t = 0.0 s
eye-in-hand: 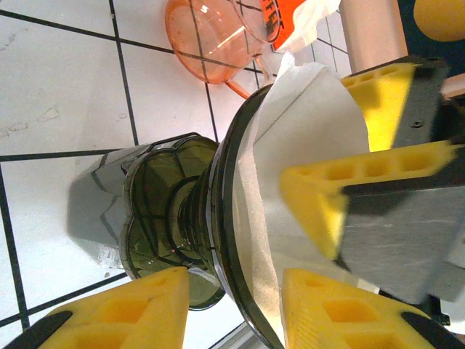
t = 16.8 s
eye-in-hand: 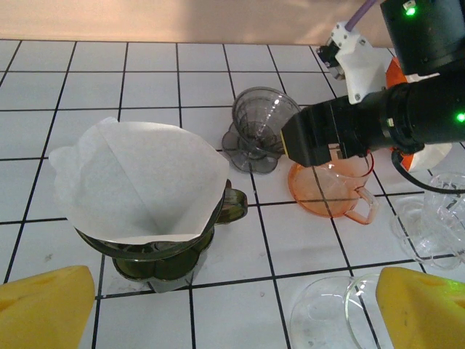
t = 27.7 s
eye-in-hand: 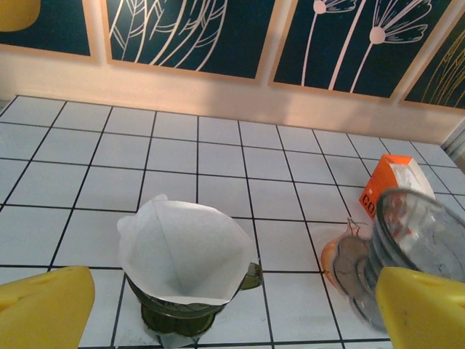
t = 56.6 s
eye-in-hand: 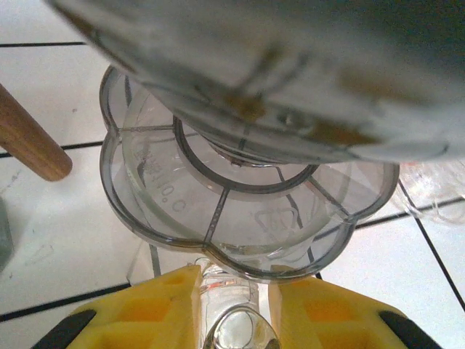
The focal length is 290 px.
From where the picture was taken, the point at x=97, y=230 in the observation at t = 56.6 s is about 17.8 cm away.
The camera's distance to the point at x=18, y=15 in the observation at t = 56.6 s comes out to 23.9 cm.
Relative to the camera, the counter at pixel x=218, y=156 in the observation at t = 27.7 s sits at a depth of 61.1 cm.
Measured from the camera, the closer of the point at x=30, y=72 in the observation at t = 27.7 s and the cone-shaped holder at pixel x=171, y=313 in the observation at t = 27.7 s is the cone-shaped holder at pixel x=171, y=313 in the observation at t = 27.7 s.
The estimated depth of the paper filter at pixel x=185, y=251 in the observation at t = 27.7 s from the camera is 27.9 cm.
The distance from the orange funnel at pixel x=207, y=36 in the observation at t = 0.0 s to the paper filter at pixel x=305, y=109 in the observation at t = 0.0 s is 26.3 cm.
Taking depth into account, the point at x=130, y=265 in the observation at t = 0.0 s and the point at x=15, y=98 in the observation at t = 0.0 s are 14.9 cm apart.
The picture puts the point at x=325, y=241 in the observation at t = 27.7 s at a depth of 50.6 cm.
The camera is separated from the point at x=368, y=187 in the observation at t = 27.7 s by 55.8 cm.
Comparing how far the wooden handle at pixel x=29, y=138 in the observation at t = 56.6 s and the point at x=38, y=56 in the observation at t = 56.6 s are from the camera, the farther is the point at x=38, y=56 in the observation at t = 56.6 s.
